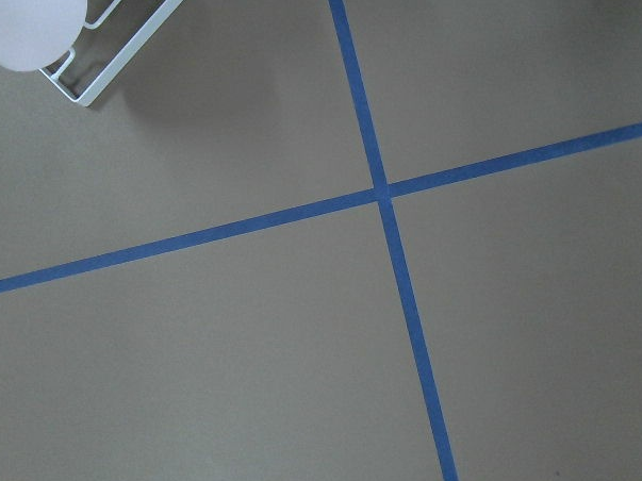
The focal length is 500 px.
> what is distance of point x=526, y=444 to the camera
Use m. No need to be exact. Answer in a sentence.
Point x=526, y=444 sits 0.35 m from the camera.
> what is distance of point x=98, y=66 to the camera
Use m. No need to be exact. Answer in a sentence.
Point x=98, y=66 sits 0.38 m from the camera.
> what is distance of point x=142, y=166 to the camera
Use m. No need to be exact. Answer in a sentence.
Point x=142, y=166 sits 0.37 m from the camera.
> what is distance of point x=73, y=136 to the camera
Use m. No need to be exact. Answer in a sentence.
Point x=73, y=136 sits 0.38 m from the camera.
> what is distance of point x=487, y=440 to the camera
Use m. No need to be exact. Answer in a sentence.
Point x=487, y=440 sits 0.35 m from the camera.
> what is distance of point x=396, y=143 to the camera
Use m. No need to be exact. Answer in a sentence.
Point x=396, y=143 sits 0.35 m from the camera.
